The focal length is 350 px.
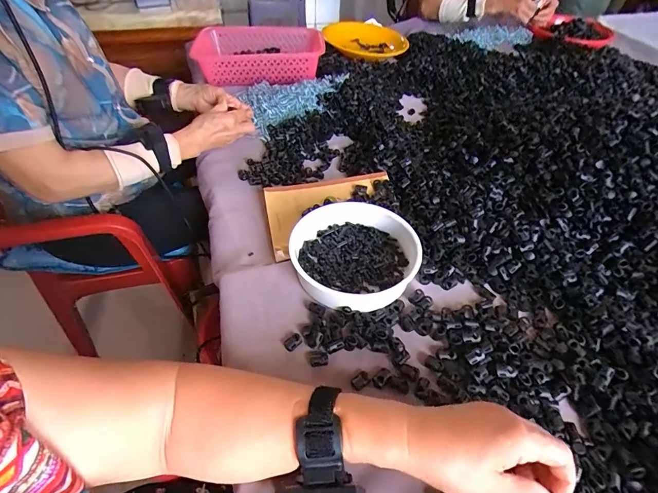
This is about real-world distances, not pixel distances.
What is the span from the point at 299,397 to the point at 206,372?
0.09 metres

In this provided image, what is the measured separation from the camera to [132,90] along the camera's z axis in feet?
2.44

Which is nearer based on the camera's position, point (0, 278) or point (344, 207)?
point (344, 207)

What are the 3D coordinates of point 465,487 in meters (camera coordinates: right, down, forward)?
(0.099, 0.174, 0.256)

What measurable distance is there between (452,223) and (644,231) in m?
0.24

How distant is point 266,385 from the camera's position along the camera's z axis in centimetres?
30.9

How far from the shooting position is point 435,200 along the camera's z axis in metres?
0.55

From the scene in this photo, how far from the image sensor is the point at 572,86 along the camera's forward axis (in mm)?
818

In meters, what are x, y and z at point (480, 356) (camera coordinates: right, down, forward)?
(0.162, 0.118, 0.380)

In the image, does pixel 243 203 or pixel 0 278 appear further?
pixel 0 278

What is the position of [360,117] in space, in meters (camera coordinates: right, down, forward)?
(0.064, -0.260, 0.715)

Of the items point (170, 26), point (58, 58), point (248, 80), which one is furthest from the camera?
point (170, 26)

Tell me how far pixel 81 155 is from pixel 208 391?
410 millimetres

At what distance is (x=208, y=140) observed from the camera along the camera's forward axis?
2.093 feet

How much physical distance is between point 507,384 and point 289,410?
23.4 cm

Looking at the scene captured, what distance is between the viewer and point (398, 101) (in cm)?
81.7

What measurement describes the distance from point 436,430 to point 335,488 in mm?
91

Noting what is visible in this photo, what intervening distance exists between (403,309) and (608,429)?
8.84 inches

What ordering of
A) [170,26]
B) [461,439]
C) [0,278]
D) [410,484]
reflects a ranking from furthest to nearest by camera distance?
[170,26]
[0,278]
[410,484]
[461,439]

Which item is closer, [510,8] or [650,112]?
[650,112]

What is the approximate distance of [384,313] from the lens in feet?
1.40

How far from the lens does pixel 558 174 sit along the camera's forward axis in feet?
1.70

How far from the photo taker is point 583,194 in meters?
0.49
